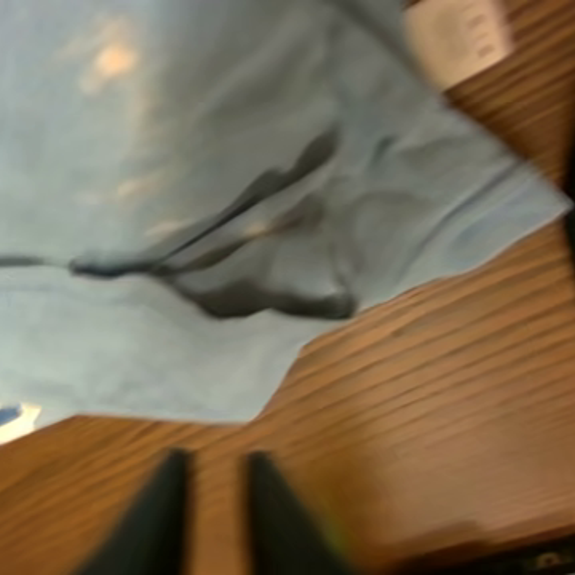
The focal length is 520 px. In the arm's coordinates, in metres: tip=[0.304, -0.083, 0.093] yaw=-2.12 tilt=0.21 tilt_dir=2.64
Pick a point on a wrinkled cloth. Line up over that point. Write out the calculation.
Wrinkled cloth: at (154, 178)
Where the gripper would land: (214, 225)
Offset right in the image ~ -0.018 m
Offset up in the image ~ 0.017 m
Image right, in the arm's axes = (cos(yaw), sin(yaw)) = (cos(-2.12), sin(-2.12)) = (-0.522, -0.853)
Image up, in the arm's axes = (-sin(yaw), cos(yaw)) = (0.853, -0.522)
Move = offset right * image right + offset up * image up = -0.018 * (-0.522, -0.853) + 0.017 * (0.853, -0.522) = (0.024, 0.006) m
Target = tip + move = (0.304, -0.083) + (0.024, 0.006) = (0.328, -0.077) m
Length of the move = sqrt(0.024**2 + 0.006**2) = 0.025 m
Lined up to begin with (within 0.02 m)? 0.025 >= 0.02, so no
